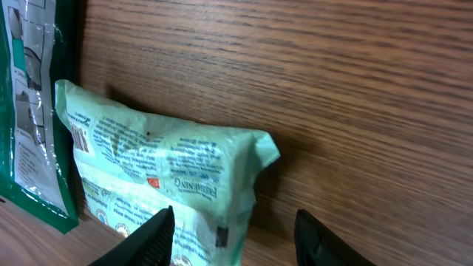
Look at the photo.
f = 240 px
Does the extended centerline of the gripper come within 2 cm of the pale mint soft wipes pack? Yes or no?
No.
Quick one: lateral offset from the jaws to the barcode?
Left by 8.5 cm.
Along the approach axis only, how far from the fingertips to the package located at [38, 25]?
Approx. 7.1 cm.
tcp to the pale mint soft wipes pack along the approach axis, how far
Approx. 1.8 cm.
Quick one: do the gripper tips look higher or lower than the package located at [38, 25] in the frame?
Lower.
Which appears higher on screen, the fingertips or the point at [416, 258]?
The fingertips.
